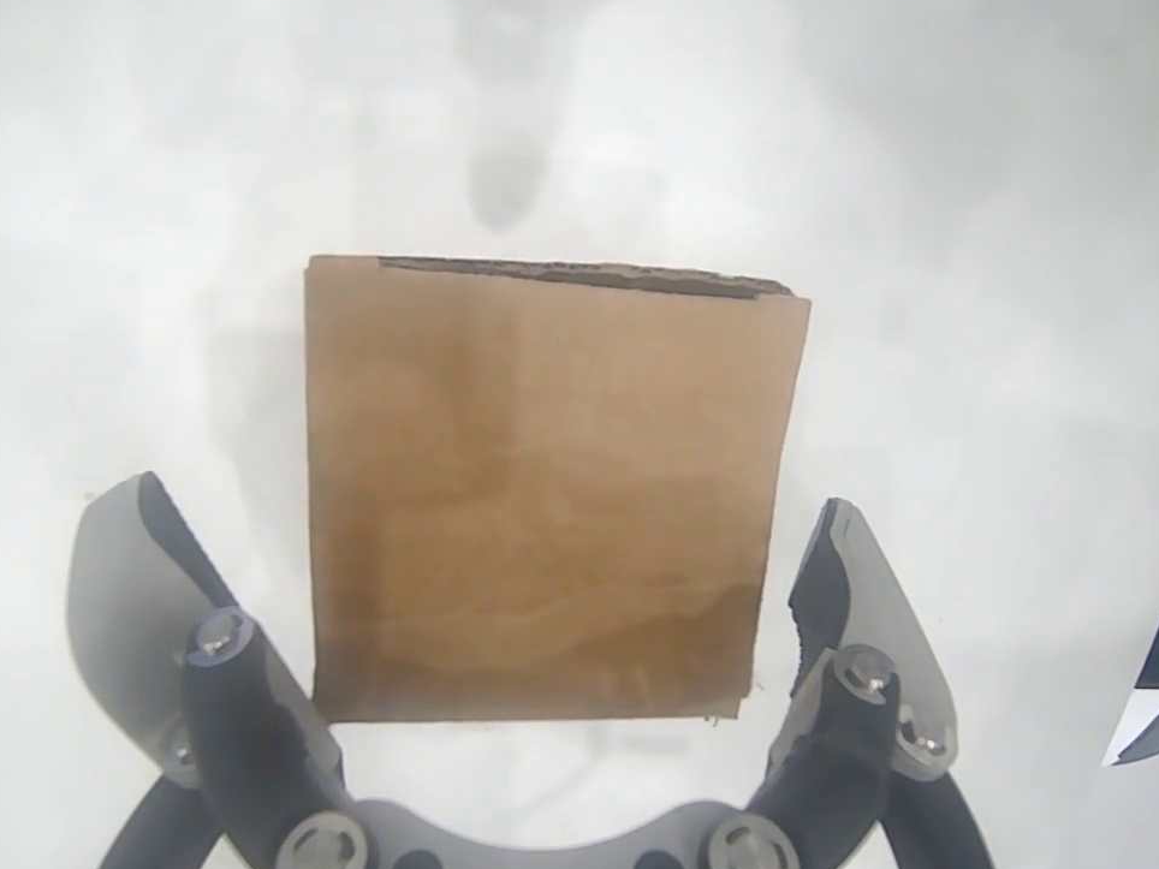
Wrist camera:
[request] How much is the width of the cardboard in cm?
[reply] 7.8 cm
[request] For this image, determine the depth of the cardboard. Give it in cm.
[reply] 9.4 cm
